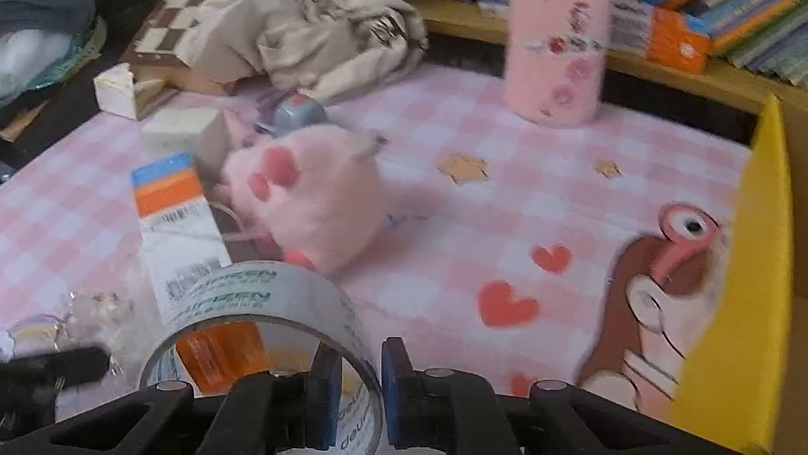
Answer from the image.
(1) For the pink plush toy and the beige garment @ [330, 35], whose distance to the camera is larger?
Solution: the beige garment
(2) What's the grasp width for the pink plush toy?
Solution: 7.6 centimetres
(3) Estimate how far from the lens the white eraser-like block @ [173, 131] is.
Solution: 31.1 centimetres
